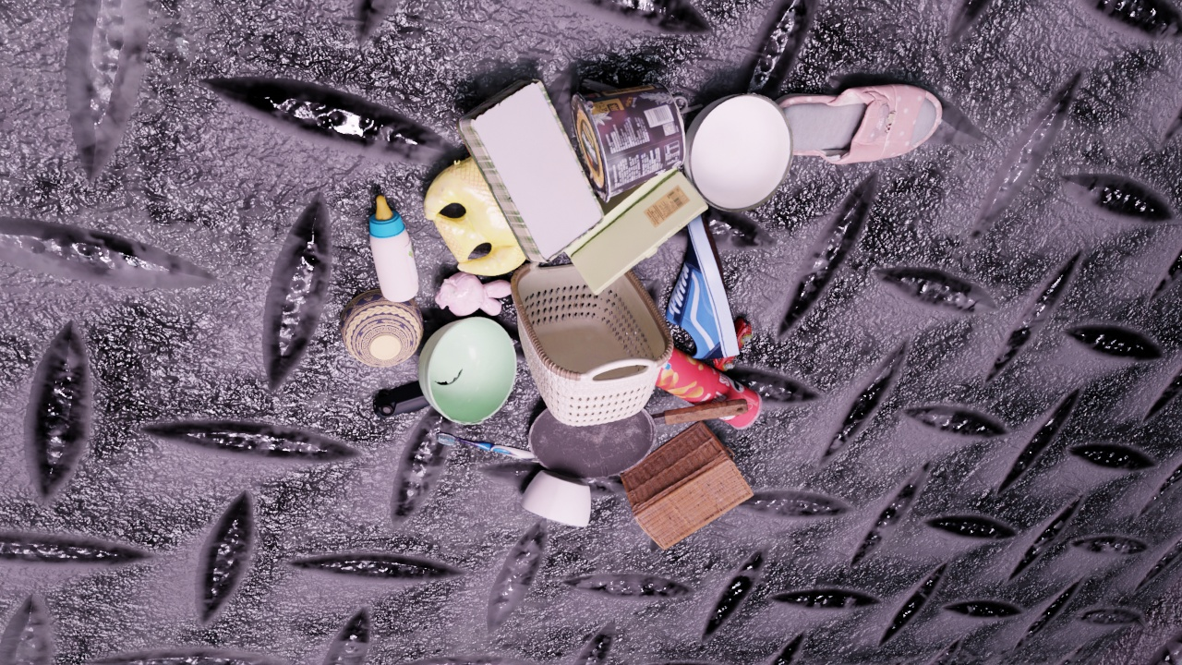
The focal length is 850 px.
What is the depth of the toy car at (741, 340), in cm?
135.0
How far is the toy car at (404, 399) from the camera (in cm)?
123.7
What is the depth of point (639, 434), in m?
1.326
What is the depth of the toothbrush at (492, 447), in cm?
135.1
